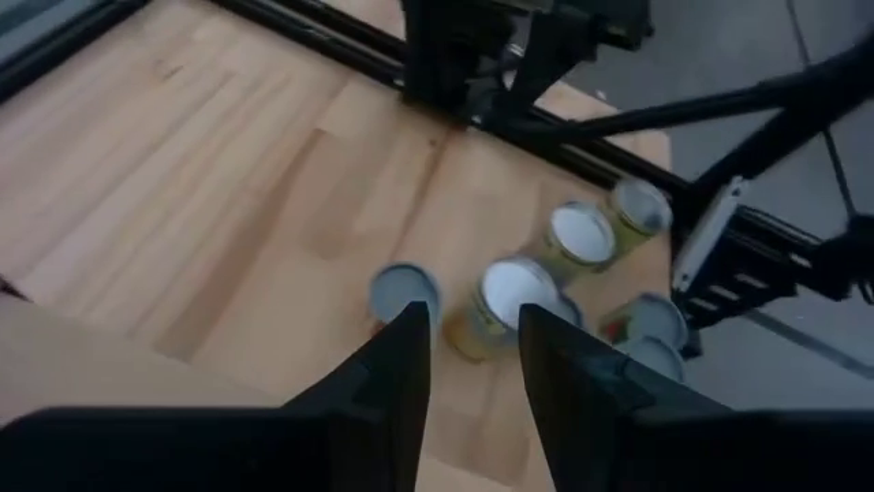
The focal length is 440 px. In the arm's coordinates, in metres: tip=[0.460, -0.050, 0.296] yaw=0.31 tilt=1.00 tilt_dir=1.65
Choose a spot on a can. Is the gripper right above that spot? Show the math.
Can: pixel (514, 284)
Spot straight below the gripper: (329, 483)
Gap right in the picture ≈ 0.119 m
Gap up in the picture ≈ 0.141 m
Picture right, in the arm's axes = (cos(yaw), sin(yaw)) = (cos(0.31), sin(0.31)) = (0.952, 0.305)
Picture up, in the arm's axes = (-sin(yaw), cos(yaw)) = (-0.305, 0.952)
Move = gap right × picture right + gap up × picture up = 0.119 × (0.952, 0.305) + 0.141 × (-0.305, 0.952) = (0.070, 0.171) m
New position = tip + move = (0.460, -0.050) + (0.070, 0.171) = (0.530, 0.121) m
Length of the move = √(0.070² + 0.171²) = 0.185 m
Lined up (within 0.02 m)? 0.185 ≥ 0.02, so no
